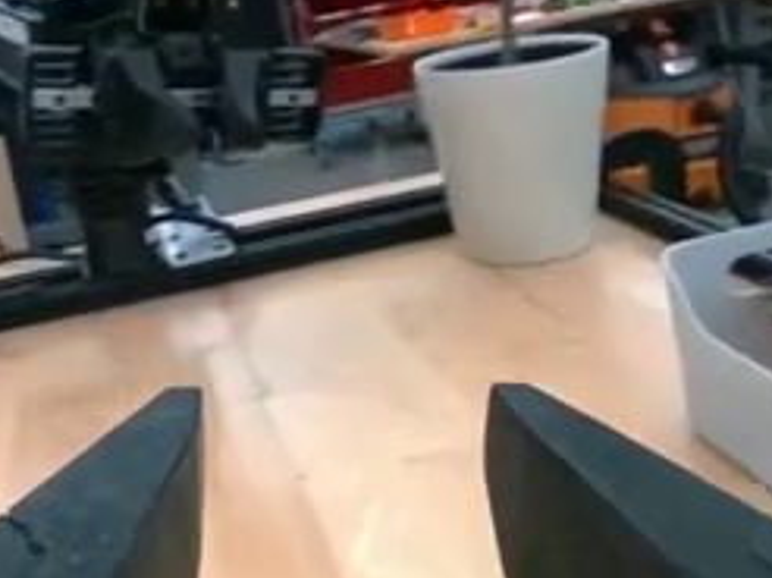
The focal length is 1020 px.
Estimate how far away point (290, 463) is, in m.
0.482
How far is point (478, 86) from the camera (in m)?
0.676
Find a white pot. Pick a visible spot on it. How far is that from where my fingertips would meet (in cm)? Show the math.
Where the fingertips would meet: at (340, 424), depth ~ 10.9 cm
White pot: at (513, 114), depth ~ 67.4 cm
Ahead = object depth - fingertip depth = 67.4 - 10.9 = 56.5 cm
Right of the fingertips ~ 17.0 cm
Down from the fingertips ~ -10.9 cm
Total distance = sqrt(ahead**2 + right**2 + down**2) = sqrt(56.5**2 + 17.0**2 + (-10.9)**2) = 60.0 cm
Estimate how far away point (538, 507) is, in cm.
9.1
